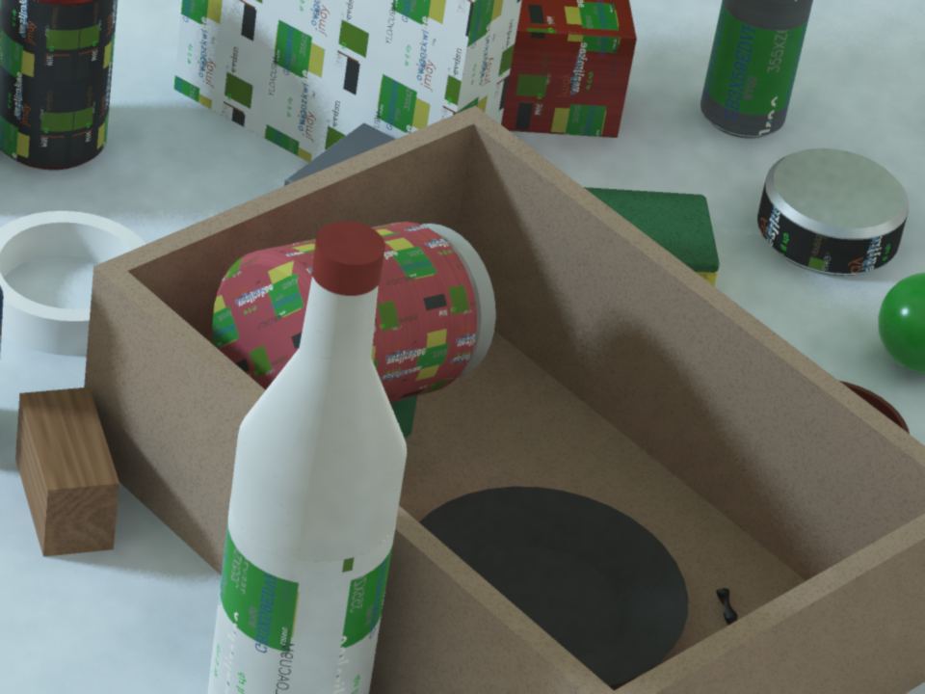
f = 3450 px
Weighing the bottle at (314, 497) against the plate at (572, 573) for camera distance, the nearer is the bottle.
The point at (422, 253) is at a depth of 6 ft.
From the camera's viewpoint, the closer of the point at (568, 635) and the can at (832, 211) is the point at (568, 635).
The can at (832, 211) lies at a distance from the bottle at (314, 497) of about 2 ft.
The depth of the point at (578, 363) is 6 ft.
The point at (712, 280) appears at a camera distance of 6 ft.
